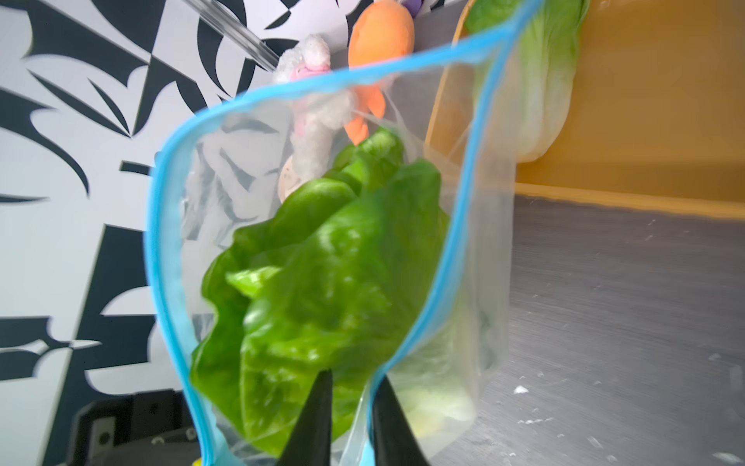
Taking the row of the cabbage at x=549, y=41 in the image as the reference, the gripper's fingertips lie below it.
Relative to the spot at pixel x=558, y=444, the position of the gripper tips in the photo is higher.
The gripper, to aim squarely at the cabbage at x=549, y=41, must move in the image up.
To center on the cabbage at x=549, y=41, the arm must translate right.
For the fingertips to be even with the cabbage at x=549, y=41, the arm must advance 22.7 centimetres.
